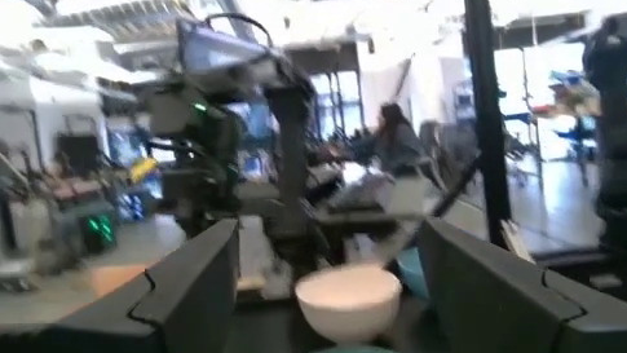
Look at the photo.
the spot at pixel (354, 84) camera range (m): 5.00
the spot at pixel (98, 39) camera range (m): 5.23
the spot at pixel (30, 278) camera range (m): 3.87
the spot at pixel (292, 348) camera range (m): 0.60
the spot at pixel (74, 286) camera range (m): 3.79
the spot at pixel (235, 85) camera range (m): 0.52
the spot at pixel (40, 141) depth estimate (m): 4.82
